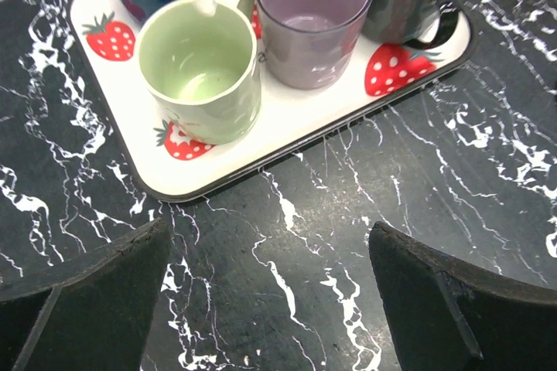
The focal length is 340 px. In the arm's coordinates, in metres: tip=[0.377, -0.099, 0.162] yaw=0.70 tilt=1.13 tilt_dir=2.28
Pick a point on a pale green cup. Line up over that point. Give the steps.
Pale green cup: at (196, 48)
Where the gripper would land: (274, 251)
Error right in the picture: about -0.062 m
Error up in the picture: about 0.159 m
Picture right, in the arm's axes = (cos(yaw), sin(yaw)) = (cos(0.70), sin(0.70)) = (0.765, 0.644)
Picture up, in the arm's axes = (-sin(yaw), cos(yaw)) = (-0.644, 0.765)
Move = error right * picture right + error up * picture up = -0.062 * (0.765, 0.644) + 0.159 * (-0.644, 0.765) = (-0.150, 0.082) m
Goal = tip + move = (0.377, -0.099) + (-0.150, 0.082) = (0.227, -0.017) m
Distance to move = sqrt((-0.150)^2 + 0.082^2) = 0.171 m
Lined up before moving (within 0.02 m)? 0.171 >= 0.02, so no
